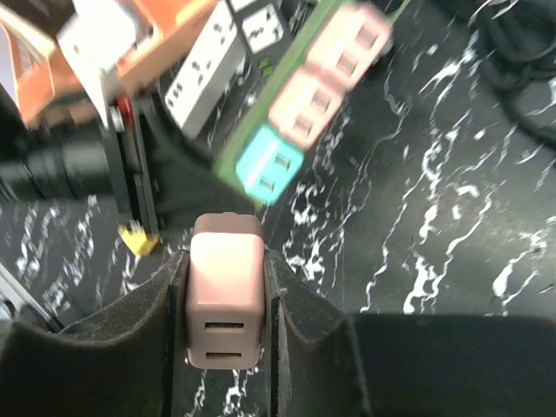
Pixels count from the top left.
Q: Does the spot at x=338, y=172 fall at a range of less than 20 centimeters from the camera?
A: no
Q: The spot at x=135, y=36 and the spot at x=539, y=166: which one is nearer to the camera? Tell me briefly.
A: Closer: the spot at x=135, y=36
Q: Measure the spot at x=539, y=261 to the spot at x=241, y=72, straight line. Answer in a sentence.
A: They're about 35.0 centimeters apart.
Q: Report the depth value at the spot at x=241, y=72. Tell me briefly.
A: Around 44.9 centimeters.
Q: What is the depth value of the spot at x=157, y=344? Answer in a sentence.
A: It's 7.7 centimeters away.
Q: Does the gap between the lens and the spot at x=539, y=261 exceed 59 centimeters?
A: no
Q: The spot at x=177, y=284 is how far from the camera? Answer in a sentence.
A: Its depth is about 10.2 centimeters.
